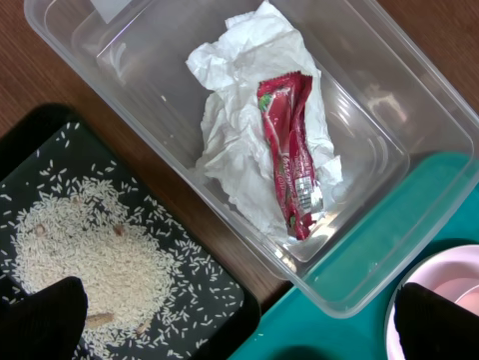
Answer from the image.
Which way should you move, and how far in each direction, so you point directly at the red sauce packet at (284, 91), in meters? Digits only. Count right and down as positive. (0.036, -0.020)
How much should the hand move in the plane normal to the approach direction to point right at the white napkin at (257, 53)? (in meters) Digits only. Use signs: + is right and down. (0.014, -0.047)
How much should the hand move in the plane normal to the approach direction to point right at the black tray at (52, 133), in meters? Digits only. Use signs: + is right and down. (-0.180, 0.022)
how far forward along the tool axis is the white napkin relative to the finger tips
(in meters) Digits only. 0.241
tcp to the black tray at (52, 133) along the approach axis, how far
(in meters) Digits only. 0.223
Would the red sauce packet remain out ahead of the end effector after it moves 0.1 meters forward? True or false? True
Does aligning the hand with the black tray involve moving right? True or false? False
